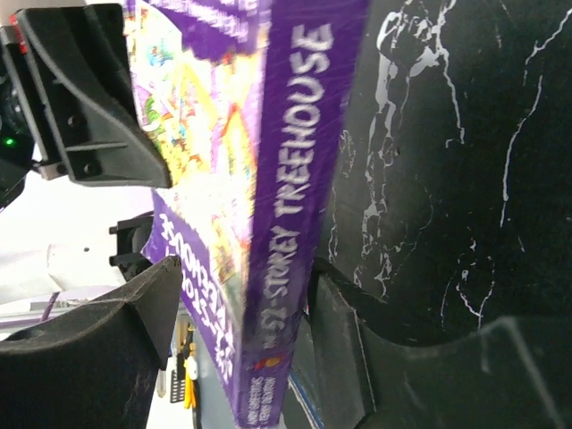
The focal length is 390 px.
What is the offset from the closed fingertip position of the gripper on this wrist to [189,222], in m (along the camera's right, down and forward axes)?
(-0.030, -0.015, 0.038)

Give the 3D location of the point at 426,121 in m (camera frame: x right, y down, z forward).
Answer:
(0.067, -0.044, 0.189)

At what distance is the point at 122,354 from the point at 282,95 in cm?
6.4

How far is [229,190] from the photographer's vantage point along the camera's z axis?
4.89 inches

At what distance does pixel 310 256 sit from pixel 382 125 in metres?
0.131

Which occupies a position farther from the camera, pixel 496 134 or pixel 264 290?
pixel 496 134

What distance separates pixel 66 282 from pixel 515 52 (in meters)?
0.485

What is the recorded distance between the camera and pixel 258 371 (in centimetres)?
14.8

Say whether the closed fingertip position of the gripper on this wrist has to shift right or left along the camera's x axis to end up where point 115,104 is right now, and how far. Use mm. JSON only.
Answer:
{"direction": "left", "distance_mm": 76}

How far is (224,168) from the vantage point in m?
0.124

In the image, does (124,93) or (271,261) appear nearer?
(271,261)

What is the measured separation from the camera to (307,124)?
0.090 metres

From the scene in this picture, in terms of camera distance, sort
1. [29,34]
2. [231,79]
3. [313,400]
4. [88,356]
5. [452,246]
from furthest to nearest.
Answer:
[313,400], [29,34], [452,246], [231,79], [88,356]

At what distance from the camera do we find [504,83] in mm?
151

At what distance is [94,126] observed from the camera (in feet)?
0.728

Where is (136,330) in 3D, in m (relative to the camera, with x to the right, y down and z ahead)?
(-0.034, 0.026, 0.086)

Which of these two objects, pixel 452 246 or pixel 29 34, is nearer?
pixel 452 246

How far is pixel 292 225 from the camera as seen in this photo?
0.354 ft

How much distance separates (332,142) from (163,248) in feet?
0.582

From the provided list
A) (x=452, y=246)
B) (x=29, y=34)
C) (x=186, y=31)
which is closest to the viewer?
(x=186, y=31)

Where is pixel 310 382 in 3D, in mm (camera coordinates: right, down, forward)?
(20, 138, 318)

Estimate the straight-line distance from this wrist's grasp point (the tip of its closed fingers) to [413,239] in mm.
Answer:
96

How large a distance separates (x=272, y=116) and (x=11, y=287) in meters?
0.482

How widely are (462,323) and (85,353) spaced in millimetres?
158

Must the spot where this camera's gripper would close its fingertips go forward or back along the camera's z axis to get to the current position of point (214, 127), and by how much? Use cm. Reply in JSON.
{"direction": "back", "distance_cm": 2.0}

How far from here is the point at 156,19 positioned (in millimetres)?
154

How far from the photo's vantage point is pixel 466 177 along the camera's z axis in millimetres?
168
